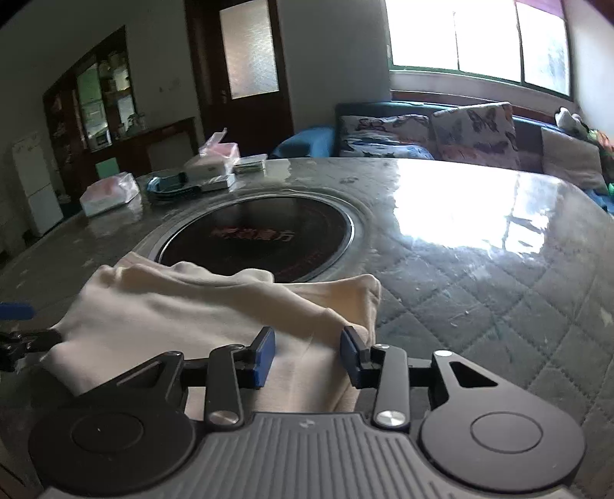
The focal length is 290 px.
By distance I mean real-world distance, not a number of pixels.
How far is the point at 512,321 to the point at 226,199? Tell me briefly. Just about 1.4 ft.
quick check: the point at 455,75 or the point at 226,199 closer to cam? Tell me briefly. It looks like the point at 226,199 is nearer.
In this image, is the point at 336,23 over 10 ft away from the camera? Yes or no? No.
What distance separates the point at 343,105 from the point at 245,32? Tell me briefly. My estimate is 4.2 ft.
